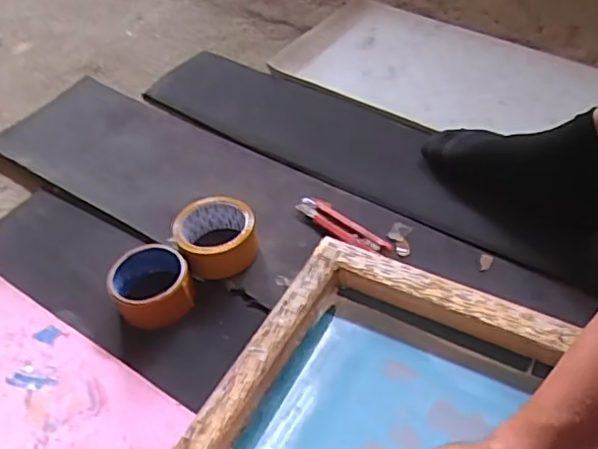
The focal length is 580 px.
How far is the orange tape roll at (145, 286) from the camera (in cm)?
65.6
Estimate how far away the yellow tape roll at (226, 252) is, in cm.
70.2
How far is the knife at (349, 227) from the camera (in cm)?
72.9
